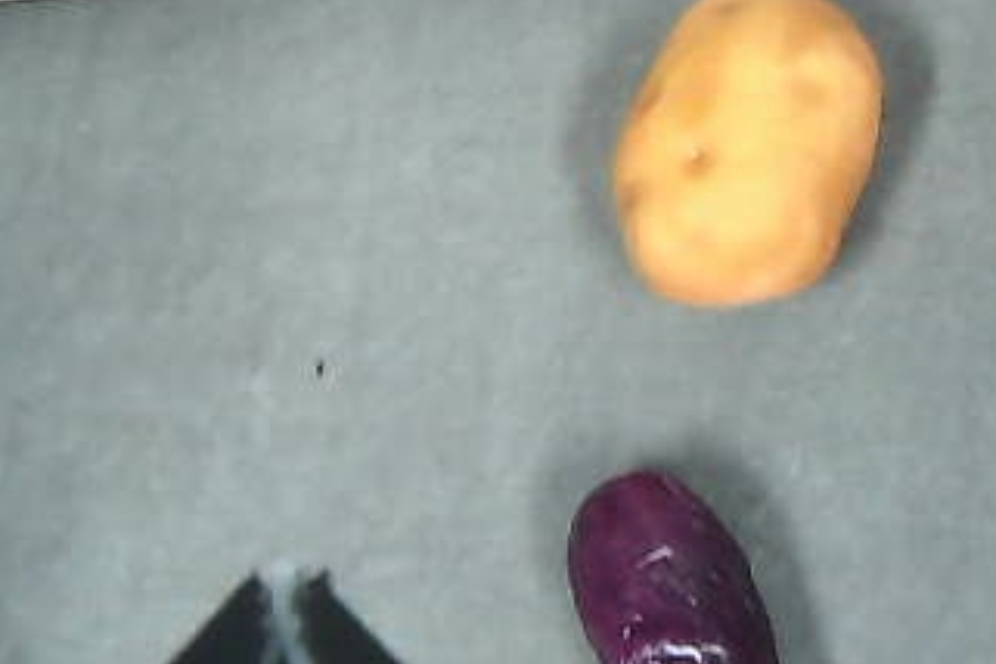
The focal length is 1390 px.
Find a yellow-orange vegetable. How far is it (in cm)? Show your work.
Pixel: (749, 138)
Edges: (637, 101), (858, 193)
Apparent size = sqrt((858 - 637)^2 + (193 - 101)^2) = 239 px
Physical size ≈ 6.2 cm
Depth = focal length * physical size / apparent size = 1390 * 6.2 / 239 = 36.1 cm
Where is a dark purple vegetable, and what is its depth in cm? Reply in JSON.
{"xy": [665, 597], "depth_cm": 34.4}
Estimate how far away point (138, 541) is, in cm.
47.0
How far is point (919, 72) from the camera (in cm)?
39.8
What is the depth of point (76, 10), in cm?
55.6
